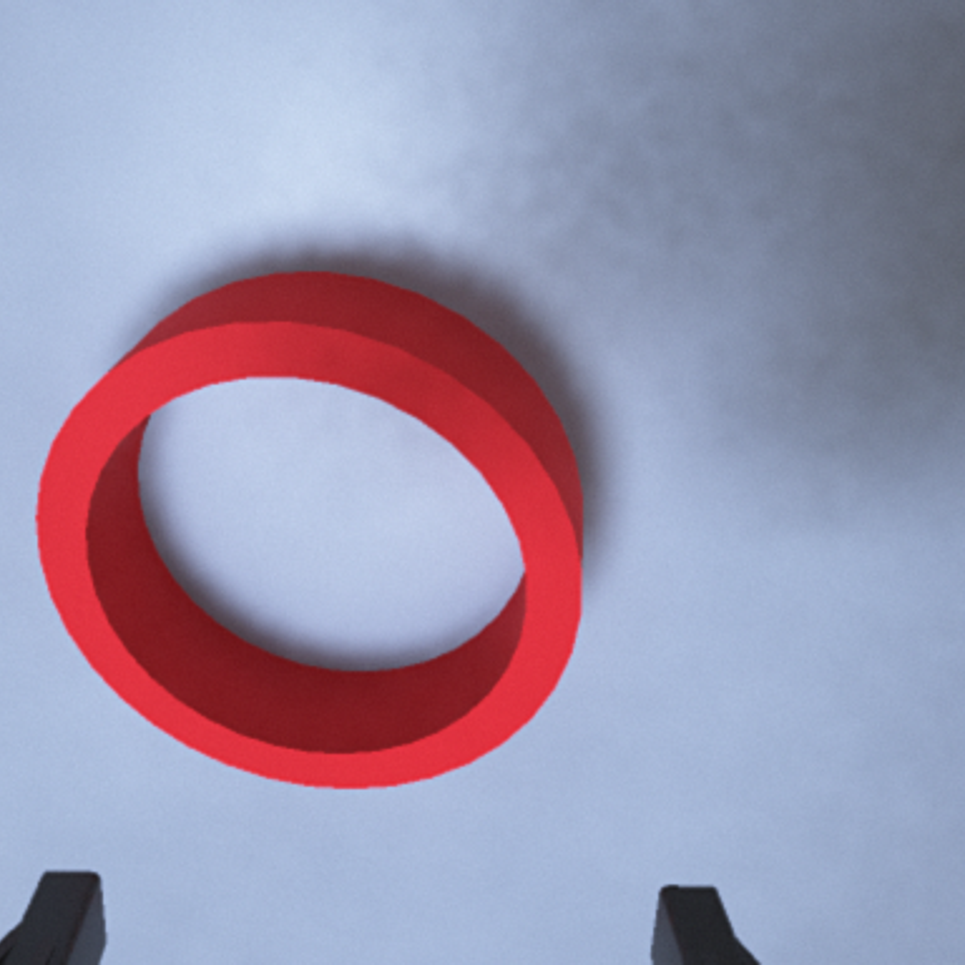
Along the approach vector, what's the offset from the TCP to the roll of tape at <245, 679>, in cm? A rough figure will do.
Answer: 8 centimeters.
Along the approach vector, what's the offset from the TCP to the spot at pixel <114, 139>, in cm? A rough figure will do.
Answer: 8 centimeters.
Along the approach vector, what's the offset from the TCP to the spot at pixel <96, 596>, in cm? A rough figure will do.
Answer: 7 centimeters.
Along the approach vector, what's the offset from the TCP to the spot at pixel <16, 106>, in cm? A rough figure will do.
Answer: 8 centimeters.
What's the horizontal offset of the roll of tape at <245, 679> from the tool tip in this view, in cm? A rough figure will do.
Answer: 3 centimeters left.
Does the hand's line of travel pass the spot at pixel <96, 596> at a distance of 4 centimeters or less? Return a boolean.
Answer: False
